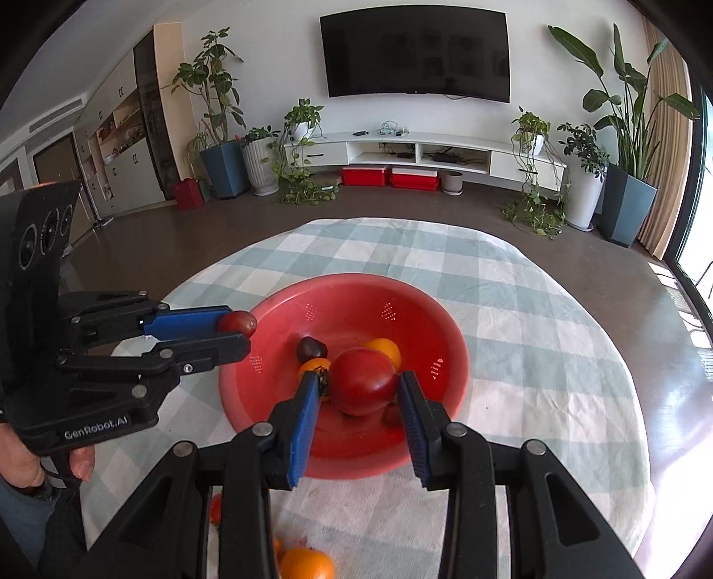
The segment joining the round red tomato at pixel <363, 387> and the dark plum at pixel <311, 348> has a length of 14.8 cm.
The range from the camera to the red basket at pixel <415, 307> is 24.7 cm.
The round red tomato at pixel <363, 387> lies at roughly 10.8 cm from the camera.
